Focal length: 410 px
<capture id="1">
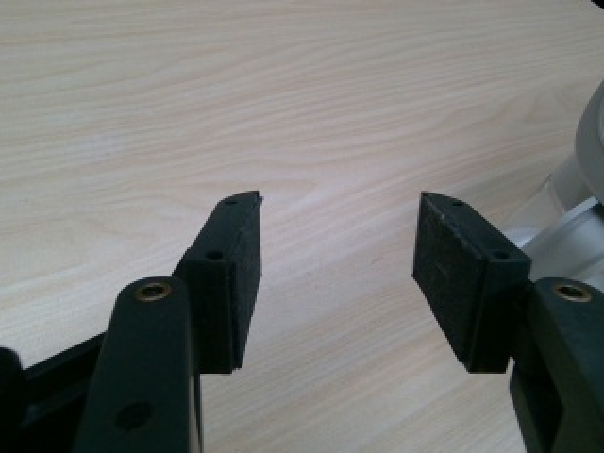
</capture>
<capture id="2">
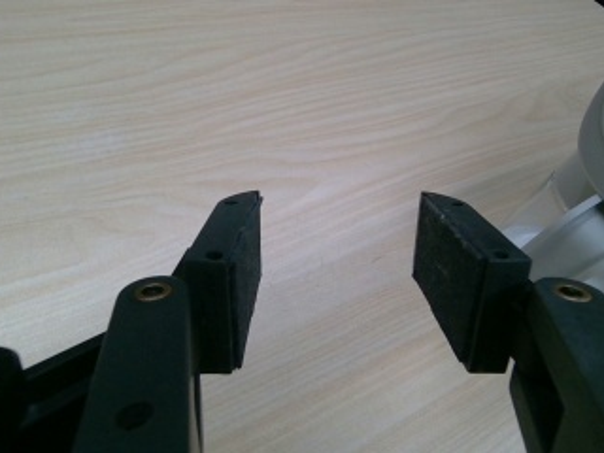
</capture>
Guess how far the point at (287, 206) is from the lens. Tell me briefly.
About 0.230 m.
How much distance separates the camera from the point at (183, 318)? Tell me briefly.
0.069 m, roughly.
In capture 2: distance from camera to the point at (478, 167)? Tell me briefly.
Roughly 0.280 m from the viewpoint.
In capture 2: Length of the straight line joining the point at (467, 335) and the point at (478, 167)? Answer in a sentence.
They're about 0.224 m apart.
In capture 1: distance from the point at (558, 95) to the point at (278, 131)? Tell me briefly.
0.270 m
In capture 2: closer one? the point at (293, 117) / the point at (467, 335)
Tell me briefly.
The point at (467, 335).
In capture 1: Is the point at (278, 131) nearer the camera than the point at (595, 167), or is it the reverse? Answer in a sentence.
The point at (595, 167) is nearer the lens.
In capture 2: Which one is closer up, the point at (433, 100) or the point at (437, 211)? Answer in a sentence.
Pretty sure it's the point at (437, 211).
